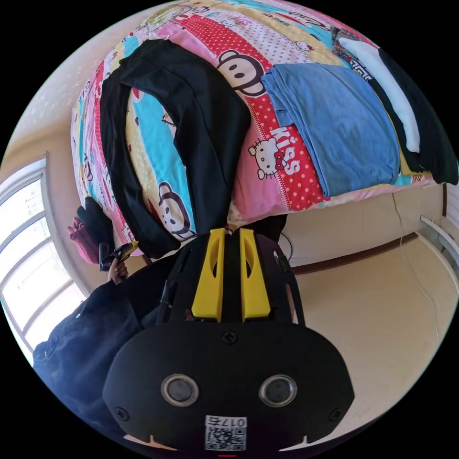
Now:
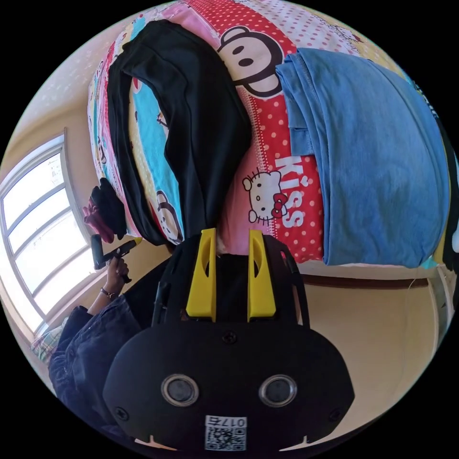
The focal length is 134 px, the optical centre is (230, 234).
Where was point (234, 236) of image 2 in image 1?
[248, 196]
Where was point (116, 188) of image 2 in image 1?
[104, 203]
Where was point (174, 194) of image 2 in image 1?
[180, 181]
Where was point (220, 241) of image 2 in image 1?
[234, 207]
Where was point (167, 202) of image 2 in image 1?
[171, 192]
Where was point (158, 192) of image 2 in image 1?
[161, 184]
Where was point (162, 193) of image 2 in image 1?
[166, 184]
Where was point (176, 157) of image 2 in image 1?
[185, 144]
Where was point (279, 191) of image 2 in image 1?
[277, 149]
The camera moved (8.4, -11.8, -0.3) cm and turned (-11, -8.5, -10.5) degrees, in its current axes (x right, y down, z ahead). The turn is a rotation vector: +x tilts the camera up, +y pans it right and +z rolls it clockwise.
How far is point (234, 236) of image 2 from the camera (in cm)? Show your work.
Same point in image 1: (248, 196)
Lens distortion: small
Corrected for the turn = (248, 196) rotated by (11, 8.5, 10.5) degrees = (281, 171)
Disparity in y = 171 - 236 = -65 px
Pixels from centre = 171 - 234 = -63 px
Depth = (focal length * move down - pixels from centre * move ahead) / disparity = (134 * (-11.8) - (-63) * (-0.3)) / (-65) = (-1581.2 - 18.9) / (-65) = -1600.1 / (-65) = 24.6 cm
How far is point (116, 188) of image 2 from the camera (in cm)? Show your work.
Same point in image 1: (104, 203)
Lens distortion: too large to triangulate
Depth: about 54.1 cm
